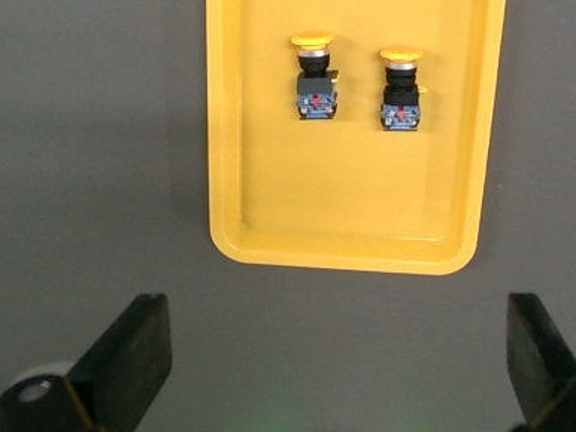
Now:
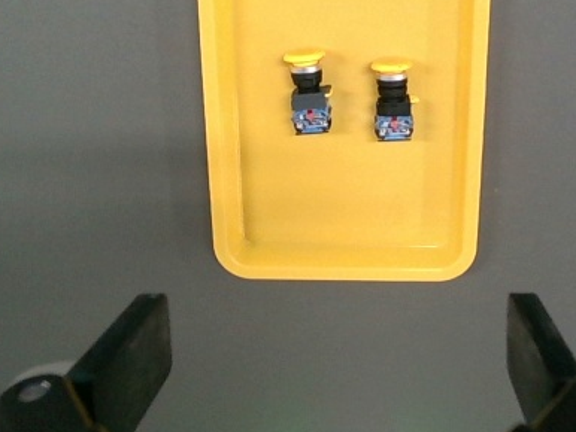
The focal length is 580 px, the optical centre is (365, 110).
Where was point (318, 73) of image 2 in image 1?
[326, 58]
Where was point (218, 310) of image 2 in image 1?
[211, 292]
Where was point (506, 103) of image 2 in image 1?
[515, 98]
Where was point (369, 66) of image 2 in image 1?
[378, 53]
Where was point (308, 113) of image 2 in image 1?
[313, 98]
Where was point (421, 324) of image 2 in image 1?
[415, 316]
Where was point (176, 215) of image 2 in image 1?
[173, 194]
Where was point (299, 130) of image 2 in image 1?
[303, 114]
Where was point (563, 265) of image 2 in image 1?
[562, 265]
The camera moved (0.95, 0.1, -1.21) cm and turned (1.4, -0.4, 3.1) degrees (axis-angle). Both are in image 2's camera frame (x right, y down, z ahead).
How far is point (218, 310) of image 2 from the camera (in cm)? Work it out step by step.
Match in image 1: (211, 292)
Lens distortion: small
Corrected for the turn = (211, 292) rotated by (-1.4, 0.4, -3.1) degrees = (225, 315)
Disparity in x = 225 − 218 = 7 px, too small to triangulate
Depth by eye ≈ 63.2 cm
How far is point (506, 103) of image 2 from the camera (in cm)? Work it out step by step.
Match in image 1: (515, 98)
Lens distortion: small
Corrected for the turn = (515, 98) rotated by (-1.4, 0.4, -3.1) degrees = (519, 104)
Disparity in x = 519 − 506 = 13 px
Pixels from centre = 519 − 365 = 154 px
Depth = (focal length × move right − pixels from centre × move ahead) ÷ disparity = (580 × 0.95 − 154 × (-1.21)) ÷ 13 = (551 − (-186.34)) ÷ 13 = 737.34 ÷ 13 = 56.7 cm
